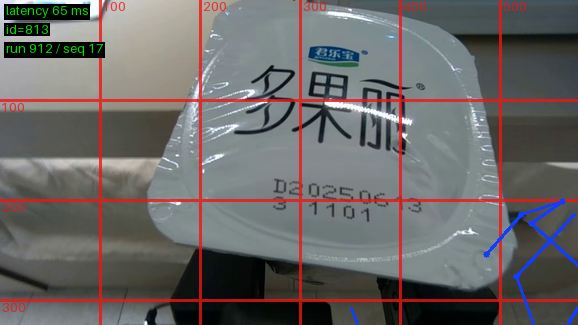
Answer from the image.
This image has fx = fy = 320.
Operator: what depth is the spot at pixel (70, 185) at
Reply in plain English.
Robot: Around 27.6 inches.
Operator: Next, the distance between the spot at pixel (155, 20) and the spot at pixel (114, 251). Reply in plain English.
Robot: Roughly 22.8 inches in a straight line.
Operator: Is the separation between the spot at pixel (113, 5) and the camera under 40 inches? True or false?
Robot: true
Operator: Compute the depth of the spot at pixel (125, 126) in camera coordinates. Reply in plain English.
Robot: Depth: 14.3 inches.
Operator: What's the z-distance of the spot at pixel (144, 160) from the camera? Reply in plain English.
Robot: I'd say 26.6 inches.
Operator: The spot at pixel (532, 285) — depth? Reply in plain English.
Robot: The spot at pixel (532, 285) sits about 38.8 inches away.
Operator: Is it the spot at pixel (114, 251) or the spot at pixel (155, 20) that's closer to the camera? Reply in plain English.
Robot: The spot at pixel (155, 20) is closer.
